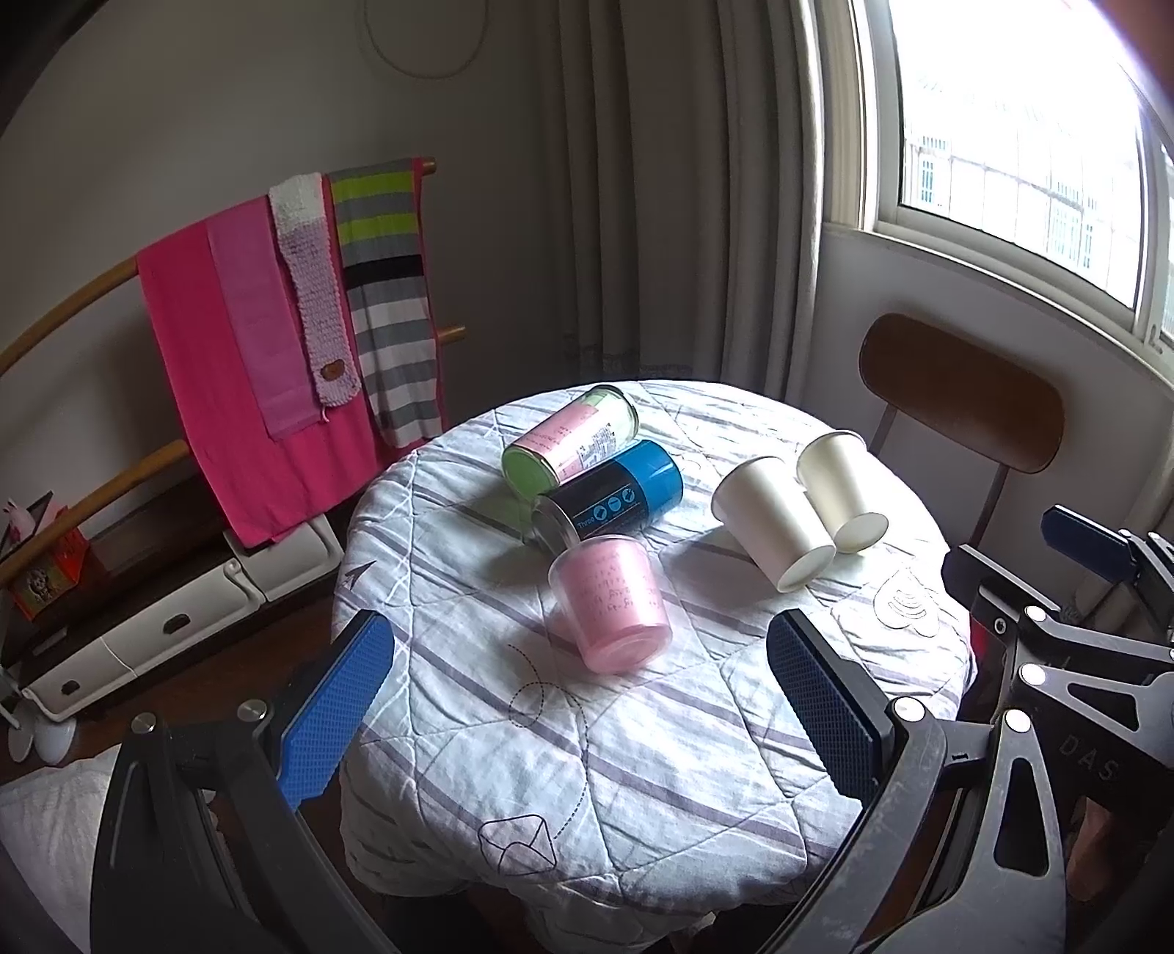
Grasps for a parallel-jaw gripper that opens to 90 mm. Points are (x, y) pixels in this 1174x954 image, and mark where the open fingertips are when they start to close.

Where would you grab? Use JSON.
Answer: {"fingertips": [[548, 627], [672, 594]]}

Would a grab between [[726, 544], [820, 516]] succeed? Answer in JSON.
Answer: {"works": true}

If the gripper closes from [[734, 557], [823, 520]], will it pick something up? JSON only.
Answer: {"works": true}

